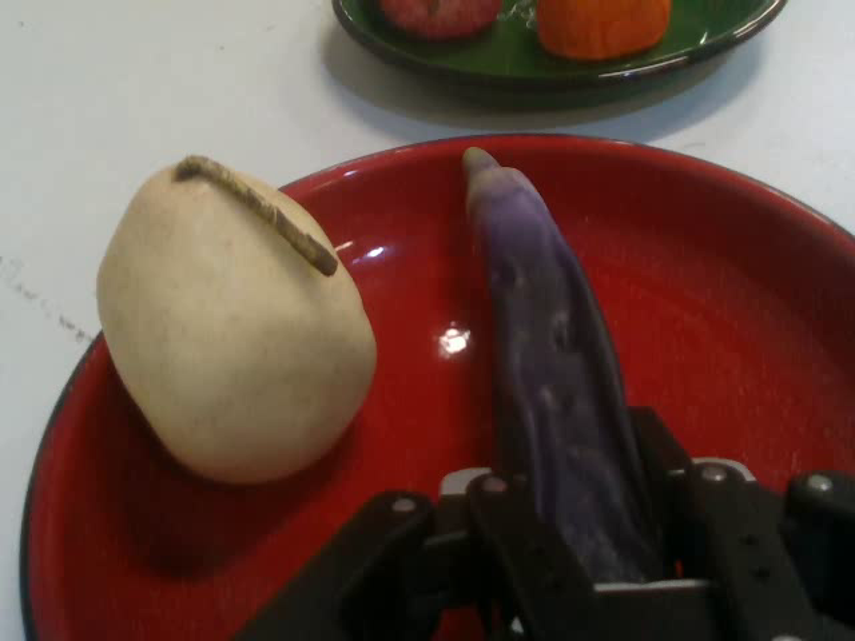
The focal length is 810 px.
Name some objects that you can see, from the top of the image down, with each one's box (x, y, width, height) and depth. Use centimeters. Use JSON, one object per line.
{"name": "green plate", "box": [333, 0, 454, 92], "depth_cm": 40.0}
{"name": "red plate", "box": [21, 136, 834, 505], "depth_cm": 26.4}
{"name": "white pear", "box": [98, 167, 277, 316], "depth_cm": 19.4}

